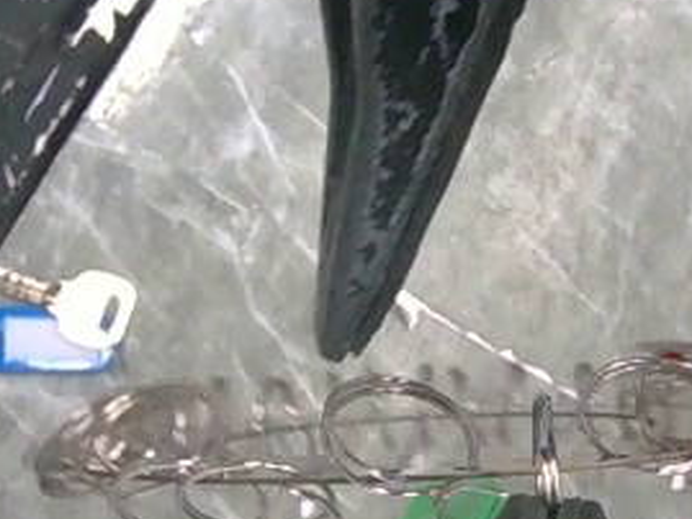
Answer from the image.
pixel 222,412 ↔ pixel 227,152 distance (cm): 9.2
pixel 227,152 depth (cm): 42.1
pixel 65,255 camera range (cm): 41.6
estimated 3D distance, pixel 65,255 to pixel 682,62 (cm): 23.8
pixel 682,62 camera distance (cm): 43.0
